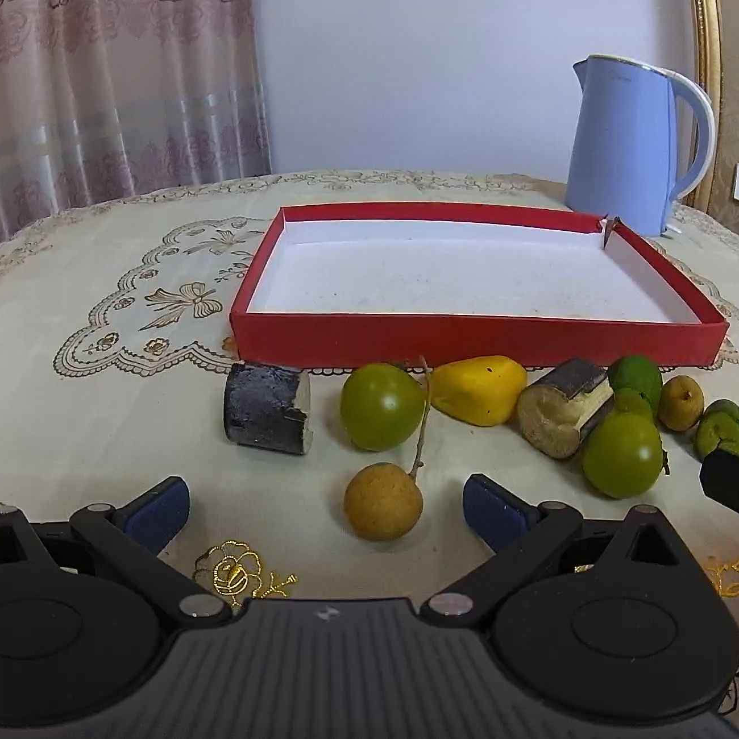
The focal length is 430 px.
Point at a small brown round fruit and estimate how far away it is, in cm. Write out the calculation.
Position in the image: (382, 501)
Edges: (347, 521), (416, 485)
Span in the image = √((416 − 347)² + (521 − 485)²) = 78 px
True span ≈ 2.6 cm
Depth = focal length × true span ÷ span in the image = 430 × 2.6 ÷ 78 = 14.3 cm
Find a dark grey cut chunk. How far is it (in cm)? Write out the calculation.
Position in the image: (267, 408)
Edges: (223, 404), (309, 413)
Span in the image = √((309 − 223)² + (413 − 404)²) = 86 px
True span ≈ 3.4 cm
Depth = focal length × true span ÷ span in the image = 430 × 3.4 ÷ 86 = 17.0 cm
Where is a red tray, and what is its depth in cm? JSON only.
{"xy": [473, 341], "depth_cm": 20.1}
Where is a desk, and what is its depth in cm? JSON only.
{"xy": [47, 386], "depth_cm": 22.5}
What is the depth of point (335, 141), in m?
1.178
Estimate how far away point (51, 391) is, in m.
0.221
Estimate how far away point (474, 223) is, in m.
0.344
